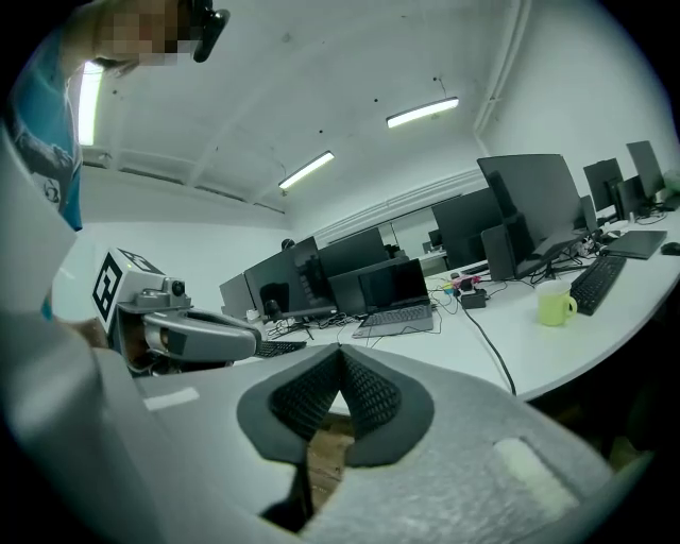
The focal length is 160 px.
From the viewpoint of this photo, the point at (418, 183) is 105.6 in away.
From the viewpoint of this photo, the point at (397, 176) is 110.9 in away.
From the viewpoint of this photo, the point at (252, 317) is 33.3 in away.
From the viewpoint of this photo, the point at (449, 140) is 88.8 in away.
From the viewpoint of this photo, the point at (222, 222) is 105.0 in away.
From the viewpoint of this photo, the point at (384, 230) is 138.2 in away.
